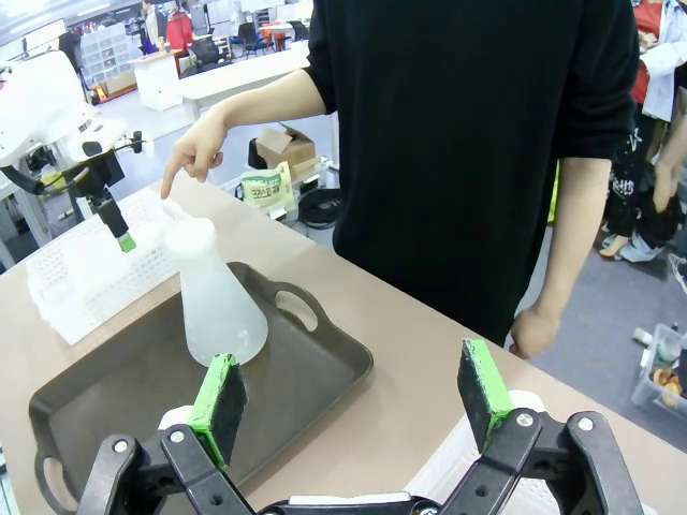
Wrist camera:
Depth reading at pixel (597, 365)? about 49.8 inches
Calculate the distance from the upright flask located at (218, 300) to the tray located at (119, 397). about 7.7 inches
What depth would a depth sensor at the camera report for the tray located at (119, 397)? about 16.3 inches
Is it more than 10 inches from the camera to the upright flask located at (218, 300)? yes
